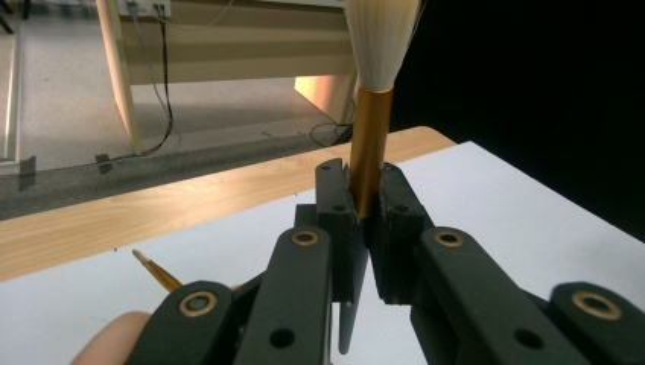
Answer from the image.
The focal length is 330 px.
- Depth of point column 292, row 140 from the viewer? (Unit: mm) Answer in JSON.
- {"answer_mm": 1859}
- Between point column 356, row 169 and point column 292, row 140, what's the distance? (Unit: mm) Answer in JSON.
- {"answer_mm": 1791}
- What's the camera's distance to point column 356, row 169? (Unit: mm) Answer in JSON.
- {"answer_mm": 92}
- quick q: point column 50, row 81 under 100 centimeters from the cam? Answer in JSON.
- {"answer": false}
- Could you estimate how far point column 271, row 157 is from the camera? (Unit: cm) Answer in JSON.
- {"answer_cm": 169}
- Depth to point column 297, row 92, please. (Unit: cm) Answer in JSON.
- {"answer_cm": 238}
